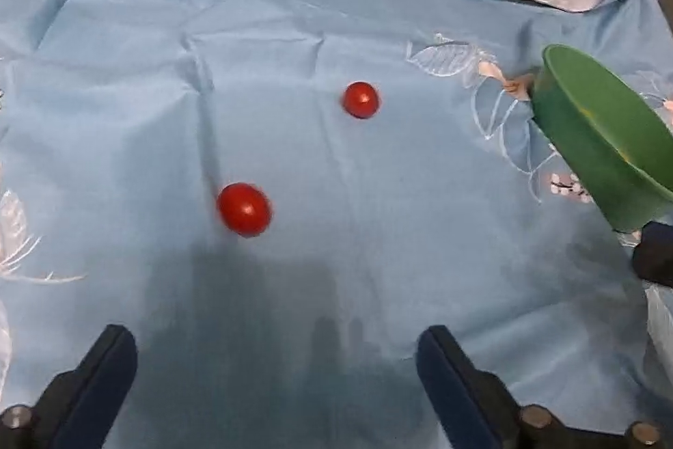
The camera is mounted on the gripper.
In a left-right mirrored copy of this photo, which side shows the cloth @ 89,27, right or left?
right
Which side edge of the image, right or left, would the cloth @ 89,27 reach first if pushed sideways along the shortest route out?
left
